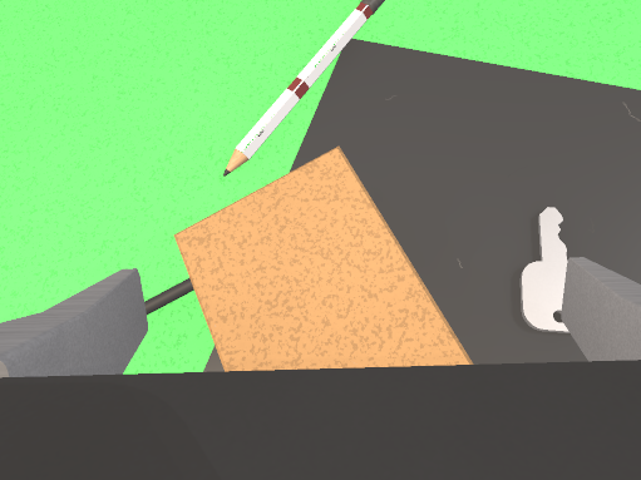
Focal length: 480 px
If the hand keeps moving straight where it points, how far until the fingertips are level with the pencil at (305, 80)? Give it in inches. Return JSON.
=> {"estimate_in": 4.1}
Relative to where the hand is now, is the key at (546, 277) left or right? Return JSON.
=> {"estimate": "right"}
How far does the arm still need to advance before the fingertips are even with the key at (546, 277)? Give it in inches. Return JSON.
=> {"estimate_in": 1.5}
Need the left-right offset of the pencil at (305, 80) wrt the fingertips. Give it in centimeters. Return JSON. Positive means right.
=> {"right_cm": -2.0}
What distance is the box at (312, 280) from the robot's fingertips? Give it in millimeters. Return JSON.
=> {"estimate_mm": 14}
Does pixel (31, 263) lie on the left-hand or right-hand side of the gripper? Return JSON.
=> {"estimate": "left"}
